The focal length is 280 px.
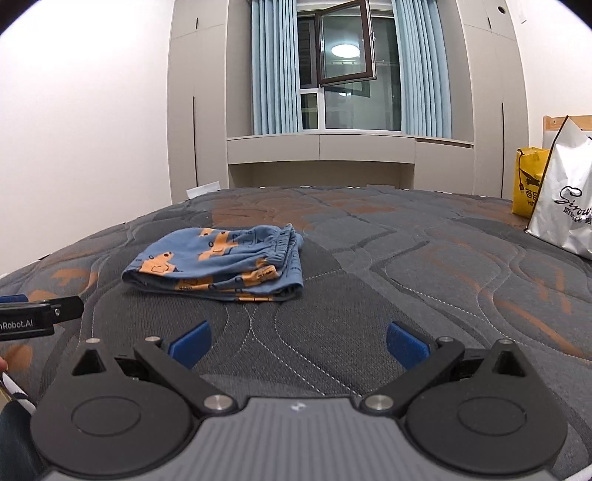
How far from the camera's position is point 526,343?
0.206 metres

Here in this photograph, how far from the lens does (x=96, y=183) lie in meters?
1.269

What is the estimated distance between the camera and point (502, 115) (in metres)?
1.386

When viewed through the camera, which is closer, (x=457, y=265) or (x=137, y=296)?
(x=137, y=296)

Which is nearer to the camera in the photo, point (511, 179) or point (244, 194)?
point (244, 194)

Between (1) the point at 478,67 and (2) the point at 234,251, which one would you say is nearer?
(2) the point at 234,251

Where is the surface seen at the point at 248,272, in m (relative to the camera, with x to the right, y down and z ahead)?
(-0.063, 0.016, 0.326)

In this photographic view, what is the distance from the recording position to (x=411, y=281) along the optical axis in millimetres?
362

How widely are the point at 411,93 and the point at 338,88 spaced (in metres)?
0.673

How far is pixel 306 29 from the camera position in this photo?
1.921 m

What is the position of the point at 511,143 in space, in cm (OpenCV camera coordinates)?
(152.1, -83.9, 143.5)

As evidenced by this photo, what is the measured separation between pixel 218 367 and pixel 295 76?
2.359 m

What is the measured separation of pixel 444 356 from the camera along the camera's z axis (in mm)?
76

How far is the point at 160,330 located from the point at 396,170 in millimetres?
1983

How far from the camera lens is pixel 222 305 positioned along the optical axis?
12.09 inches

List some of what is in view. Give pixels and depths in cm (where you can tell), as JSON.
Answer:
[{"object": "yellow bag", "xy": [527, 180], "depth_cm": 62.0}, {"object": "silver-white bag", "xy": [566, 192]}]

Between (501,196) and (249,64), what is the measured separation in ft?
7.589

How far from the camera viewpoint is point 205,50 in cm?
155.3
